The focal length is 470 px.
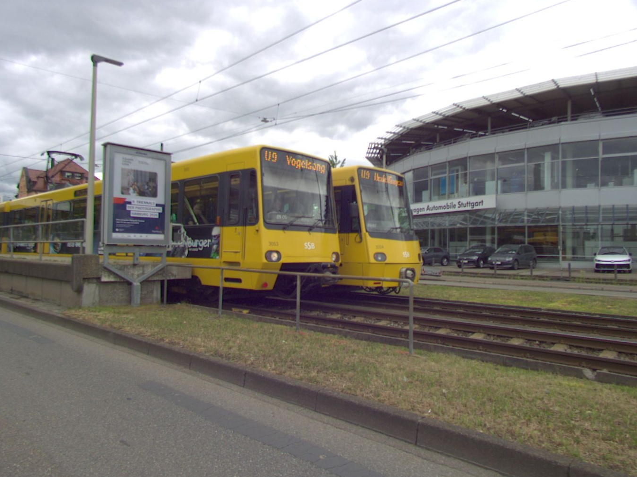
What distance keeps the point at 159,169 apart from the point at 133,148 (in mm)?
681

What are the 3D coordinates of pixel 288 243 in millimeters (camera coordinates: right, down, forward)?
(-649, 108, 10136)

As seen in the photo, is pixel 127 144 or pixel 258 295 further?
pixel 258 295

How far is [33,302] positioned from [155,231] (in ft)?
10.5

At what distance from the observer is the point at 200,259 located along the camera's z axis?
1075cm

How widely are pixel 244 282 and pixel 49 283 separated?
4.45 m

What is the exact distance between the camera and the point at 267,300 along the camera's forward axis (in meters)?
12.2

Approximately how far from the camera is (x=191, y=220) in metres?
11.6

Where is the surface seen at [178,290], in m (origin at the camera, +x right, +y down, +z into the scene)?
(-3.49, 1.26, 11.73)

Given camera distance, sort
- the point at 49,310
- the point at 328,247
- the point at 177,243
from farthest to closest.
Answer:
1. the point at 328,247
2. the point at 177,243
3. the point at 49,310

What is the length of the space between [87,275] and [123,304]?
3.13 ft

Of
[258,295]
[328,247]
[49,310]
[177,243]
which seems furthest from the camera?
[258,295]

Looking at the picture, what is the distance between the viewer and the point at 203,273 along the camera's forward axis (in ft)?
35.1

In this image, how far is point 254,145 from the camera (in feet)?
32.7

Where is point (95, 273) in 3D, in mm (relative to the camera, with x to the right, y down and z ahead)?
(-4412, 669, 9277)

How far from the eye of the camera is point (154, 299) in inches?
403

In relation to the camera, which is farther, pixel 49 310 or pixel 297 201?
pixel 297 201

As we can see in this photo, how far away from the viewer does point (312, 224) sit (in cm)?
1085

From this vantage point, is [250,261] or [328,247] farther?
[328,247]

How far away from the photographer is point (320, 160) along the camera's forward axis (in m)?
11.5

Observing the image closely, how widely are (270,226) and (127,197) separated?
2961mm

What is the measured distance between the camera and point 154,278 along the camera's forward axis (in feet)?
33.4

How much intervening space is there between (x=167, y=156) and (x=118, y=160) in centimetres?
110
